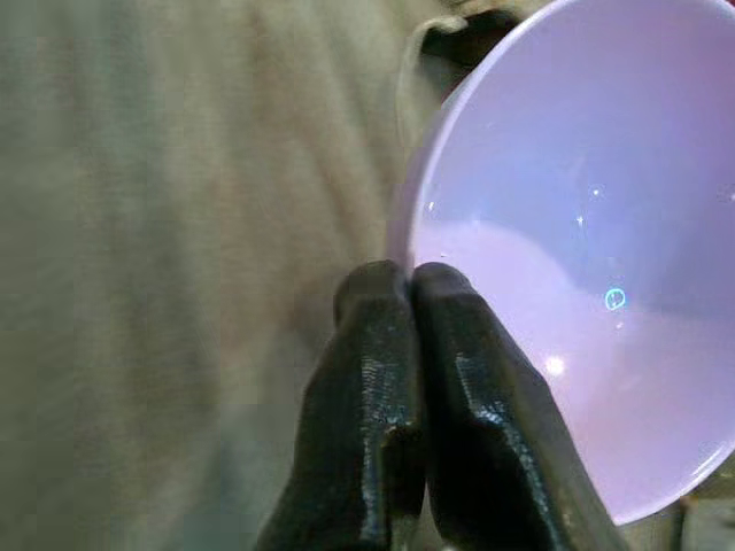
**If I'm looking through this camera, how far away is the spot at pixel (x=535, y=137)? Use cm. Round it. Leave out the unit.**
14

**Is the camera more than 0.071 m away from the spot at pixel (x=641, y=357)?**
yep

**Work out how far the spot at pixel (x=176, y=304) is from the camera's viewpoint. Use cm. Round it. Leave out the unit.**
14

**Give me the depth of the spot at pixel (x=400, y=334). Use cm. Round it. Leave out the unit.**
7

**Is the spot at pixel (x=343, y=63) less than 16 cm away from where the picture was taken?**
nope

